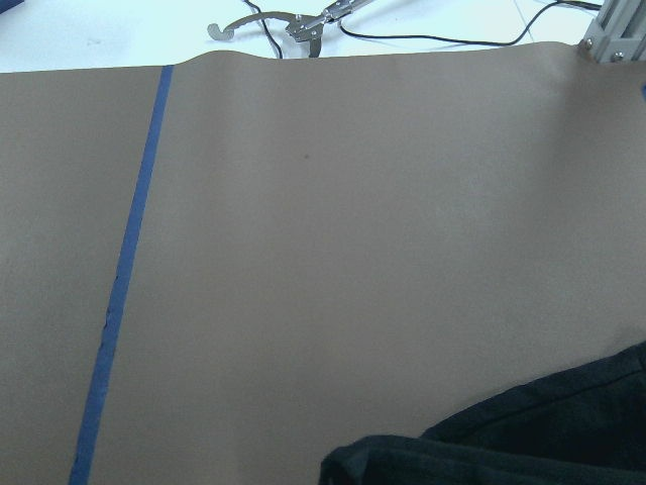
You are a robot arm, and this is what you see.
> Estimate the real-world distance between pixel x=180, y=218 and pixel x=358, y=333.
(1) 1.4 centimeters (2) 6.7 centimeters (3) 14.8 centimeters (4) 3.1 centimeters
(3)
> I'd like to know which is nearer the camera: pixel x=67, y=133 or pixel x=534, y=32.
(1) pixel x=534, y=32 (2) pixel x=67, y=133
(2)
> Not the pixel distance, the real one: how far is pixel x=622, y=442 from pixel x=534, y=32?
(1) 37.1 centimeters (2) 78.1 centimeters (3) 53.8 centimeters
(3)
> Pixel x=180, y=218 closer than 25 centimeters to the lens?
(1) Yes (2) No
(2)
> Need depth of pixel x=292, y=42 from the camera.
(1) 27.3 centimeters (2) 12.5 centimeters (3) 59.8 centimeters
(3)
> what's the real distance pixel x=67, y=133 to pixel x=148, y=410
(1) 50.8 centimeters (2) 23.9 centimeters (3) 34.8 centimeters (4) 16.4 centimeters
(2)
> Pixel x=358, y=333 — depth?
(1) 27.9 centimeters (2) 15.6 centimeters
(1)
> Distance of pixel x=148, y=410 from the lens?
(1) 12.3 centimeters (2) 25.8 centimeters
(2)
